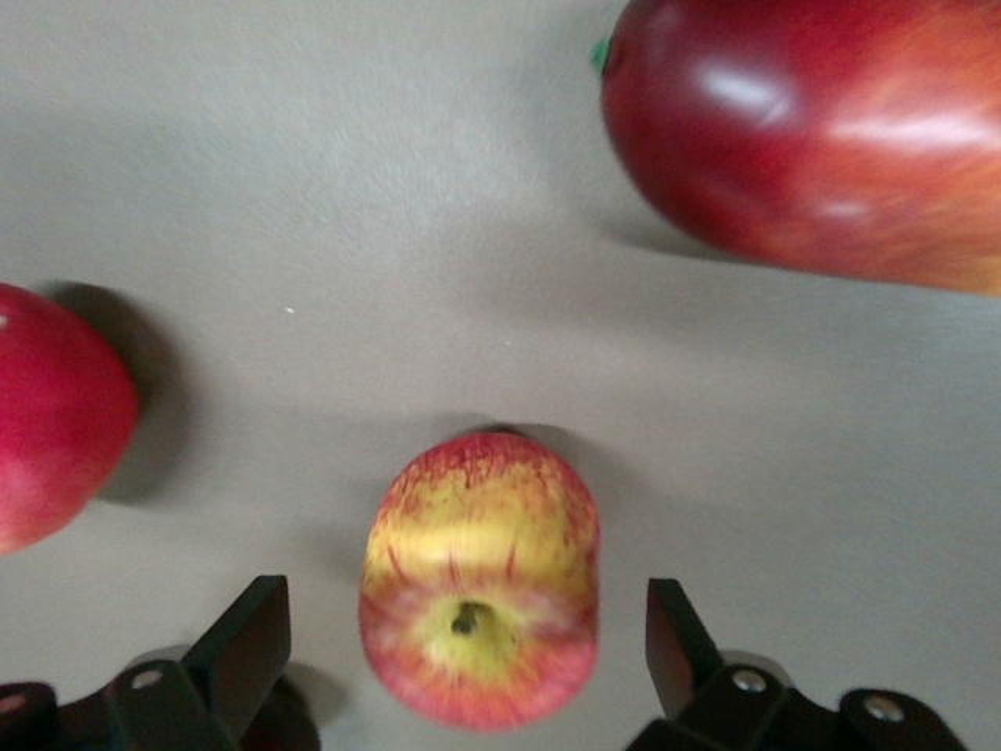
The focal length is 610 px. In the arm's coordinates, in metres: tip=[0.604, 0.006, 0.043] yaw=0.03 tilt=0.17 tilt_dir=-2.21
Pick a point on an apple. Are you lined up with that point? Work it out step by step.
Apple: at (479, 604)
Where the gripper would land: (467, 611)
Error right in the image ~ 0.005 m
Error up in the image ~ 0.012 m
Image right, in the arm's axes = (cos(yaw), sin(yaw)) = (cos(0.03), sin(0.03)) = (1.000, 0.030)
Image up, in the arm's axes = (-sin(yaw), cos(yaw)) = (-0.030, 1.000)
Move = error right * image right + error up * image up = 0.005 * (1.000, 0.030) + 0.012 * (-0.030, 1.000) = (0.005, 0.012) m
Target = tip + move = (0.604, 0.006) + (0.005, 0.012) = (0.609, 0.018) m
Length of the move = sqrt(0.005**2 + 0.012**2) = 0.013 m
Lined up (within 0.02 m)? 0.013 < 0.02, so yes
